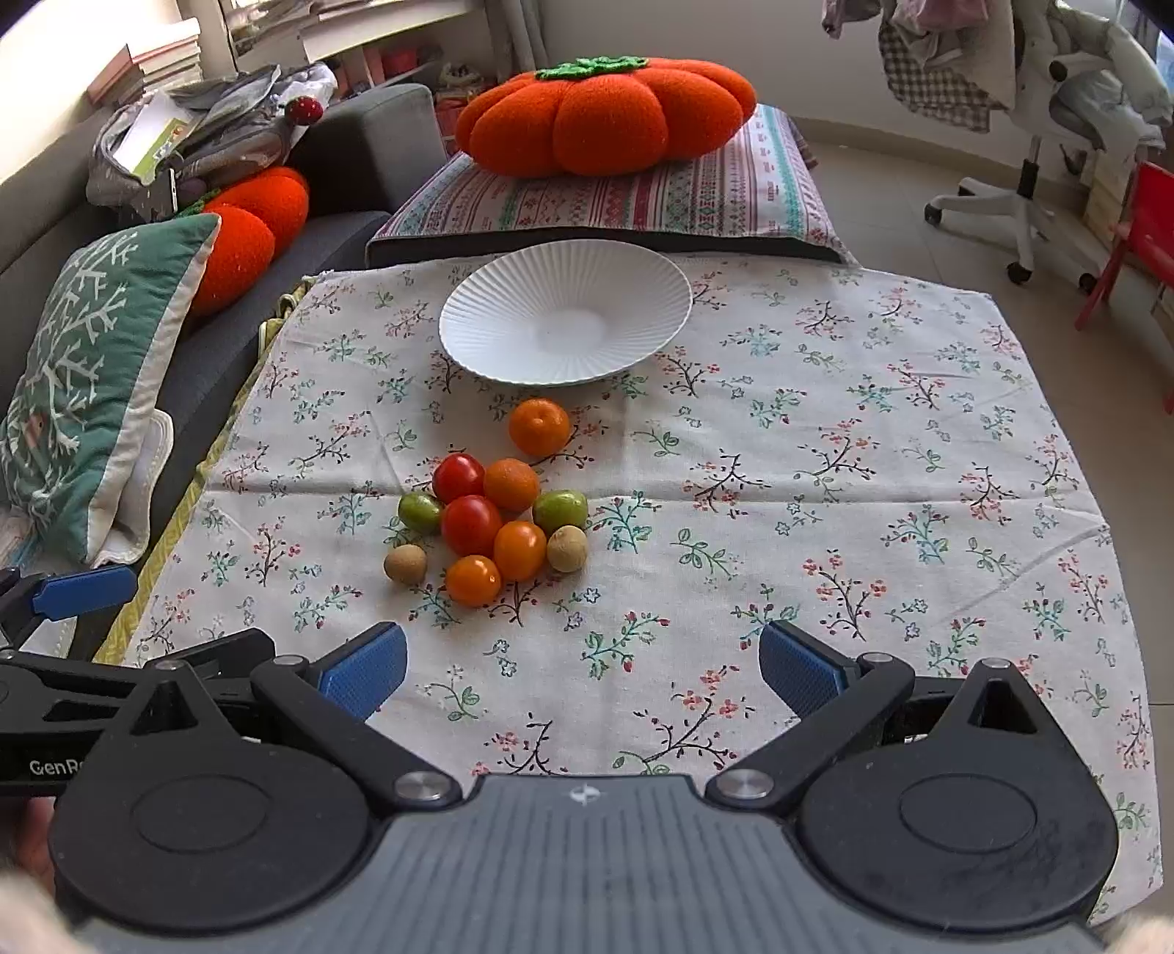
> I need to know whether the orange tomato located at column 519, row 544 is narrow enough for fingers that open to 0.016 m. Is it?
no
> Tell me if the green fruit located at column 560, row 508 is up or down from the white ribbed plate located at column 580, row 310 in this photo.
down
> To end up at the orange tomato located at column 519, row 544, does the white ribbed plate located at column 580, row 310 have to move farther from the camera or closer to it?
closer
